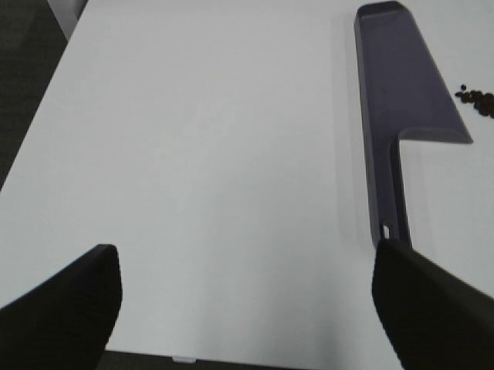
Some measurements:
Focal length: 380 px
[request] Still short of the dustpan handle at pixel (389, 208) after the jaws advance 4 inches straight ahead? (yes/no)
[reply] yes
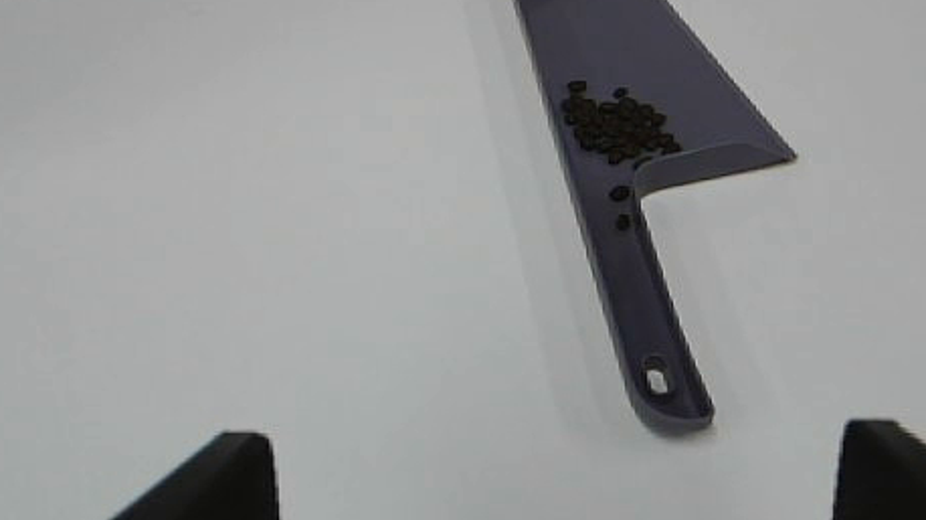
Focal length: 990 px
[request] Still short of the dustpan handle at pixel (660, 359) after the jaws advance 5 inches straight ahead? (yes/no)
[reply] yes
